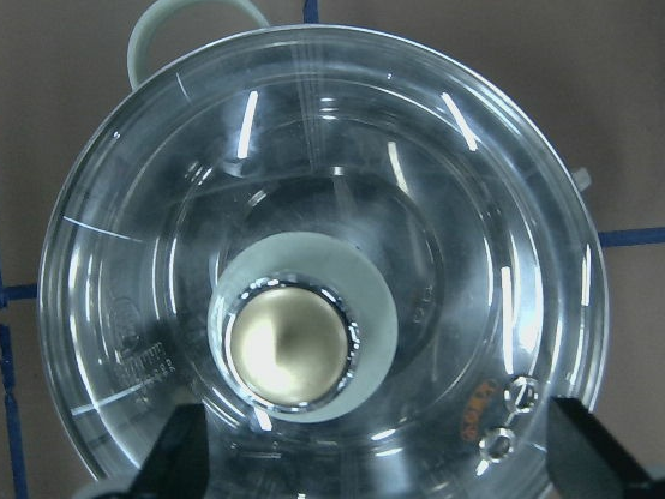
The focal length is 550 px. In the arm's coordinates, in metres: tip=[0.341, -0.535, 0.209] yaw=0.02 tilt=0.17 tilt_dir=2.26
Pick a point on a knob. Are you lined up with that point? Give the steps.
Knob: at (291, 347)
Going straight down, the gripper lands at: (377, 381)
Gap right in the image ≈ -0.026 m
Gap up in the image ≈ 0.017 m
Image right, in the arm's axes = (cos(yaw), sin(yaw)) = (cos(0.02), sin(0.02)) = (1.000, 0.020)
Image up, in the arm's axes = (-sin(yaw), cos(yaw)) = (-0.020, 1.000)
Move = gap right · image right + gap up · image up = -0.026 · (1.000, 0.020) + 0.017 · (-0.020, 1.000) = (-0.026, 0.016) m
New position = tip + move = (0.341, -0.535) + (-0.026, 0.016) = (0.315, -0.519) m
Distance to move = √((-0.026)² + 0.016²) = 0.031 m
Lined up (within 0.02 m)? 0.031 ≥ 0.02, so no
